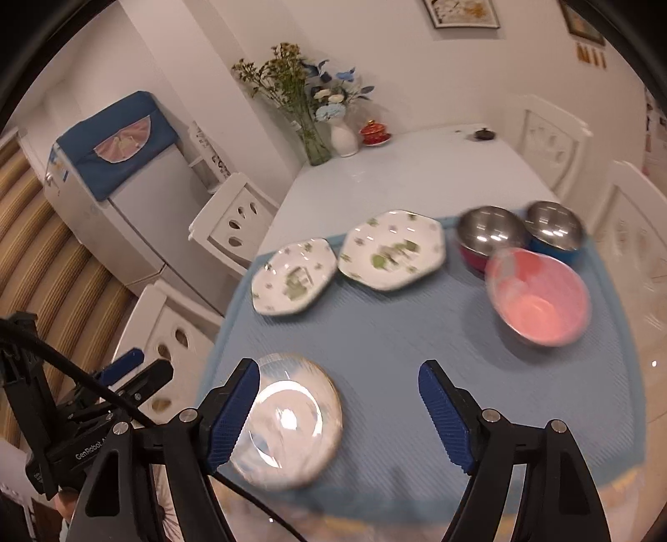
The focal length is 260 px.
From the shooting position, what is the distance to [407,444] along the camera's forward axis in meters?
0.25

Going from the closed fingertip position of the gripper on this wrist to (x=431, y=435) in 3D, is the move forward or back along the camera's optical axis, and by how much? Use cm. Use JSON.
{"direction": "forward", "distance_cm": 12.0}

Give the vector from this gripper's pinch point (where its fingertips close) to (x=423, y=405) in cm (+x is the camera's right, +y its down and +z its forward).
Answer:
(10.5, 9.7, 14.6)

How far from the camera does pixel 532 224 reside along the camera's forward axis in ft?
0.96

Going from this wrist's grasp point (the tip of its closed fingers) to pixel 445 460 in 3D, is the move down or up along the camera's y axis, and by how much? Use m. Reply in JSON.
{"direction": "down", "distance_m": 0.149}

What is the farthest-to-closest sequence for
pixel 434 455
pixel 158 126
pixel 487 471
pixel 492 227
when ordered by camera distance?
pixel 158 126 > pixel 492 227 > pixel 434 455 > pixel 487 471

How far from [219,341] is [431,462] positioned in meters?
0.44

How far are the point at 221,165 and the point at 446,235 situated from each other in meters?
0.87

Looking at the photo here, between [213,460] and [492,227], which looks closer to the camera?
[213,460]

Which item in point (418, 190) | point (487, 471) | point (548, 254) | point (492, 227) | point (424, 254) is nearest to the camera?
point (487, 471)

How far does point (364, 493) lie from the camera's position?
230mm

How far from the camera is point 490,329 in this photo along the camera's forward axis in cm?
29.4

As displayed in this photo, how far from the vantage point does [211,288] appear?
44.94 inches

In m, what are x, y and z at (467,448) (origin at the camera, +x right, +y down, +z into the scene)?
(0.040, 0.046, 0.059)

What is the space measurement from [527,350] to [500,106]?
941mm

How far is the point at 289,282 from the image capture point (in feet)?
1.65

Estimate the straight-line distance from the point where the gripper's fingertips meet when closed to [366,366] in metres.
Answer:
0.22

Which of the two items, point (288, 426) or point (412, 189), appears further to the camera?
point (412, 189)

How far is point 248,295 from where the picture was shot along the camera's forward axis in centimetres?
52.8

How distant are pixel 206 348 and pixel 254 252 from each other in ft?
1.06

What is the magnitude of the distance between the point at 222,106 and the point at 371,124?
1.763ft

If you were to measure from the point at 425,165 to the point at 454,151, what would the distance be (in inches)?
4.97

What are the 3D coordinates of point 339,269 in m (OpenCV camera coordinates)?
(0.007, -0.046, 0.470)

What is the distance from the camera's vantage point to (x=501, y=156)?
1.735 ft

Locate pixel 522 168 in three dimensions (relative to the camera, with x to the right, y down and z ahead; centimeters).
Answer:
(48.4, -32.8, 47.1)

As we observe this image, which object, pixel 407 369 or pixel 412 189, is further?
pixel 412 189

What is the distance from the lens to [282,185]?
909 mm
